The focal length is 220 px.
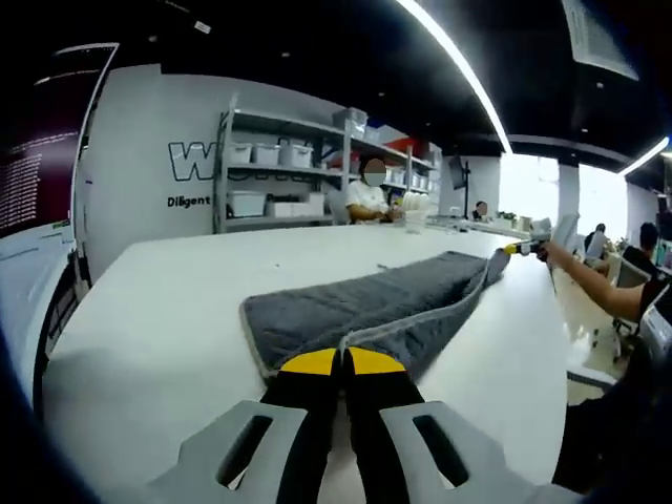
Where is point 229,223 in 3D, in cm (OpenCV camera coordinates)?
(-109.8, -27.9, 200.7)

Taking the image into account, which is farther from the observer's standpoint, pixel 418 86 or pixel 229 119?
pixel 418 86

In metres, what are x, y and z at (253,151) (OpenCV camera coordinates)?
(-0.943, -1.082, 2.125)

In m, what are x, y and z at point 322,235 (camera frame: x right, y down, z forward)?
(-0.078, -0.070, 1.001)

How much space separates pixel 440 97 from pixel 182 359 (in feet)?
13.951

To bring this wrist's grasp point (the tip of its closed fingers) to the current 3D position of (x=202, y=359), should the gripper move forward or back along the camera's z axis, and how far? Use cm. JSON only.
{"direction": "forward", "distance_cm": 5.2}

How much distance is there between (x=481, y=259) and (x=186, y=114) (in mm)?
2983

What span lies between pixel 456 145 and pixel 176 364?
6.623m

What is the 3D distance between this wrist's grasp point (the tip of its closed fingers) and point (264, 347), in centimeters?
12.3

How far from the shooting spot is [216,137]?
2.103 m

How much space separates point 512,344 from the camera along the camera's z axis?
8.21 inches

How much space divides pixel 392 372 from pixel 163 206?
2.710m

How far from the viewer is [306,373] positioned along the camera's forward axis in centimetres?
8.8

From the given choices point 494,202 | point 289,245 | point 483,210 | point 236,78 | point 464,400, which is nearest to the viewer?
point 464,400

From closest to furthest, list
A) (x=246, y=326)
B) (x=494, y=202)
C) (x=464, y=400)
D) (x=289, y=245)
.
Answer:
1. (x=464, y=400)
2. (x=246, y=326)
3. (x=289, y=245)
4. (x=494, y=202)

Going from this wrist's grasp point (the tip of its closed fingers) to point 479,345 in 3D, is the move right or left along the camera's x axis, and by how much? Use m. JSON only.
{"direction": "right", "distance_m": 0.175}

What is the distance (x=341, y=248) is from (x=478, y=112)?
440.5cm

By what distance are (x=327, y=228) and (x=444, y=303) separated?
98.9 centimetres

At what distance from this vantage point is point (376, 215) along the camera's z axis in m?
1.764

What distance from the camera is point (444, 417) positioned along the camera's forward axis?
5.9 centimetres

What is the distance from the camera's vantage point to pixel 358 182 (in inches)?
72.67

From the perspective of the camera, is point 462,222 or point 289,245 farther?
point 462,222

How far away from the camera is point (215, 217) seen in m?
2.280

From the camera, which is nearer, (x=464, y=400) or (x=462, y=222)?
(x=464, y=400)

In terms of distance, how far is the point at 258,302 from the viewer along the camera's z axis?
0.308m

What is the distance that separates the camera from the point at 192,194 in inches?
82.01

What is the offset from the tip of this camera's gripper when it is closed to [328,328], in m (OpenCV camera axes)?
(-0.012, 0.042, 0.133)
